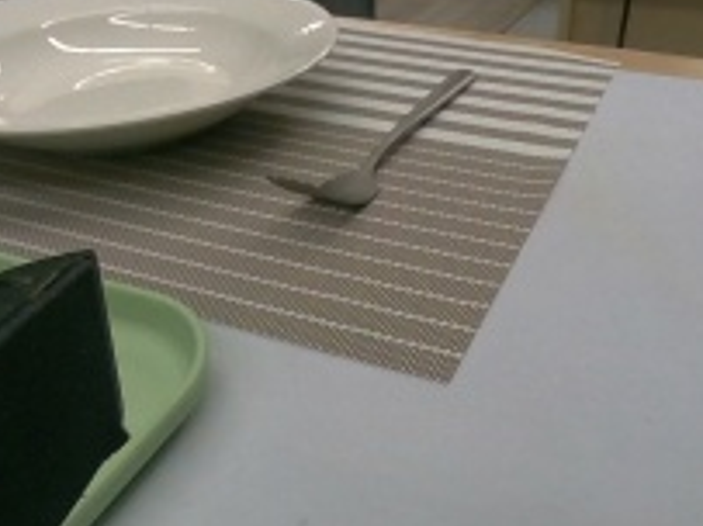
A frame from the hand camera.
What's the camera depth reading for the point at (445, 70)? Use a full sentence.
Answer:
The photo places the point at (445, 70) at a depth of 428 millimeters.
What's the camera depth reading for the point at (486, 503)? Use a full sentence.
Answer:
The photo places the point at (486, 503) at a depth of 178 millimeters.
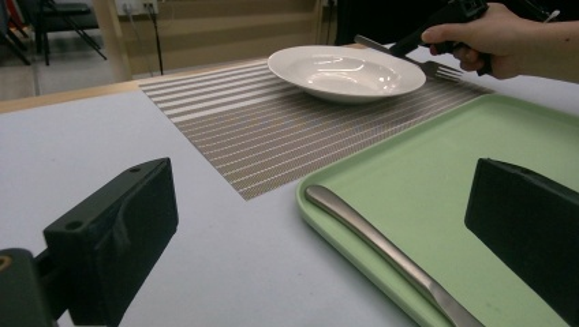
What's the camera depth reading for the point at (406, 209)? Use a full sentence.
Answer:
The photo places the point at (406, 209) at a depth of 226 millimeters.
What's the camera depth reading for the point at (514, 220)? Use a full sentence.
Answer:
The photo places the point at (514, 220) at a depth of 80 millimeters.
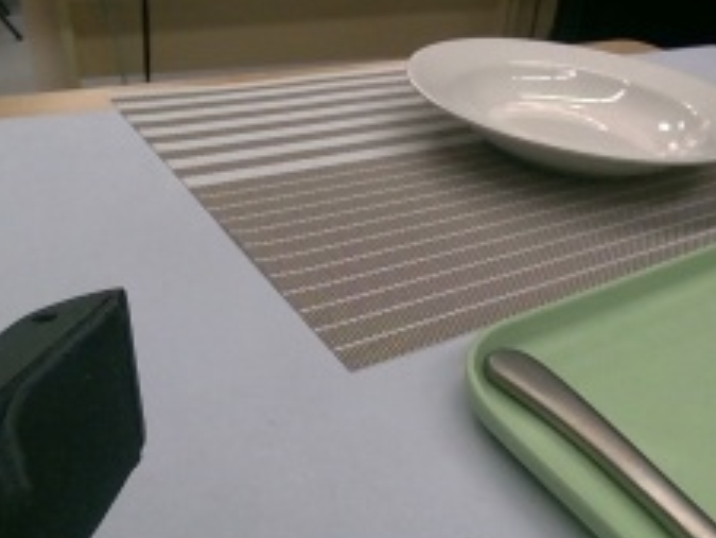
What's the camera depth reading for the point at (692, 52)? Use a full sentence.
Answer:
The photo places the point at (692, 52) at a depth of 677 millimeters.
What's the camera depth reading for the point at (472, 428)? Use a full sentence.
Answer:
The photo places the point at (472, 428) at a depth of 216 millimeters.
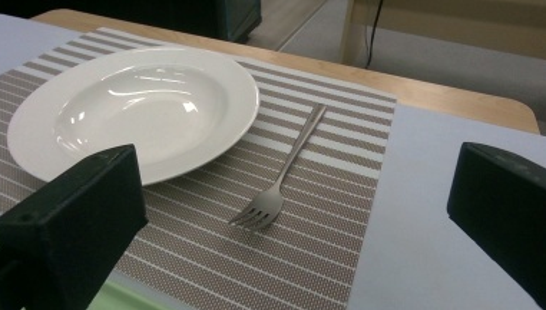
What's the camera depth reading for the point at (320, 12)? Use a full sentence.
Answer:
The photo places the point at (320, 12) at a depth of 2468 millimeters.
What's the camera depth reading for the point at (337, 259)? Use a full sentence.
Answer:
The photo places the point at (337, 259) at a depth of 215 millimeters.
